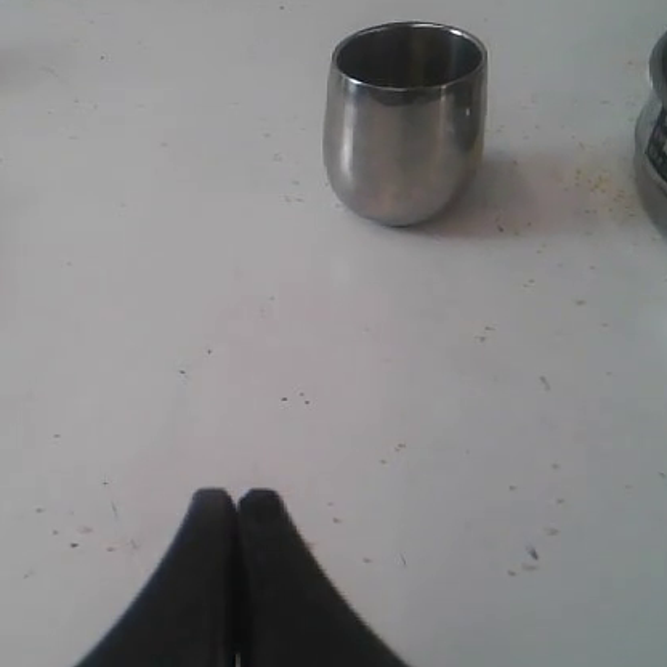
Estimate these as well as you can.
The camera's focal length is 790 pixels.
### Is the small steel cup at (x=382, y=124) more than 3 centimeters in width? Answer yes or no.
Yes

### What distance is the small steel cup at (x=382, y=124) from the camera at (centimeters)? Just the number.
33.6

